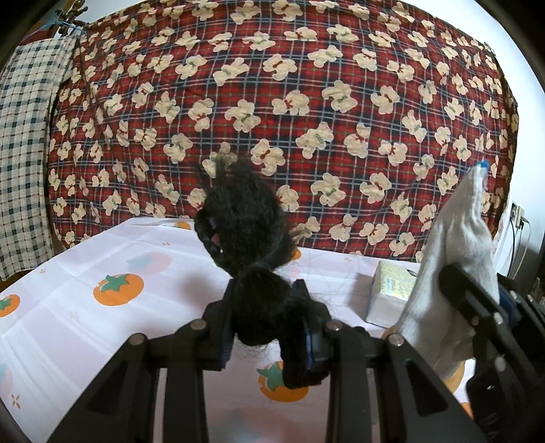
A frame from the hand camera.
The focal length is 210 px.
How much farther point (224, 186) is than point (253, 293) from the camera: 2.2cm.
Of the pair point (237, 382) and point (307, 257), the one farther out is point (307, 257).
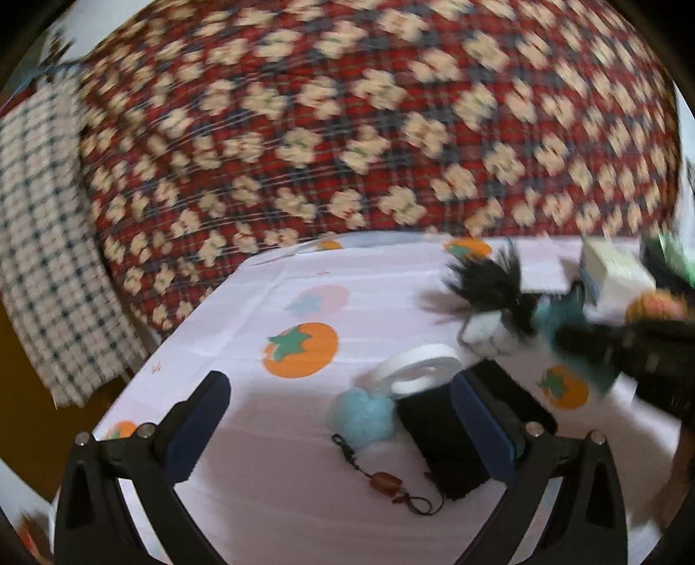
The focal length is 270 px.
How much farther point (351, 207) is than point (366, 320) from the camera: 15.9cm.
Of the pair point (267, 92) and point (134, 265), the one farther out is point (134, 265).
